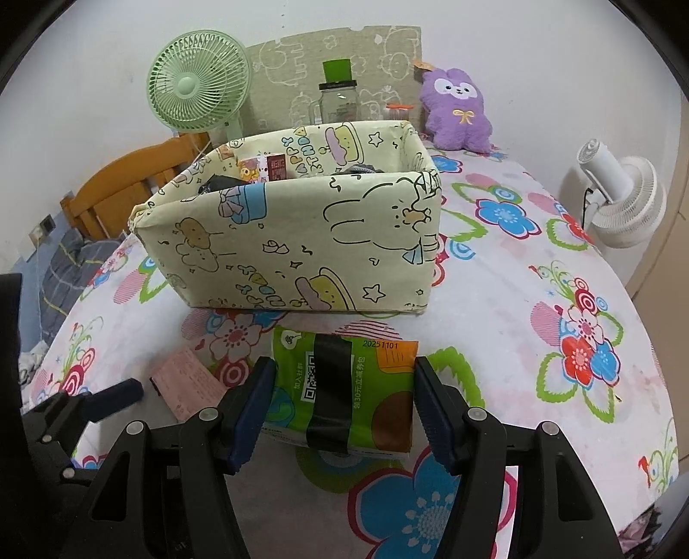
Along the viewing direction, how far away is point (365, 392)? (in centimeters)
10.4 centimeters.
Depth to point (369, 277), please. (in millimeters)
151 millimeters.
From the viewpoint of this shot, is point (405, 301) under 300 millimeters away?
Yes.
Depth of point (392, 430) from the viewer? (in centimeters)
9.4 centimeters.
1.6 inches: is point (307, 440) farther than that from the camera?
Yes.
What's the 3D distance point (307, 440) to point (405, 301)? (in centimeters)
10.0 centimeters.
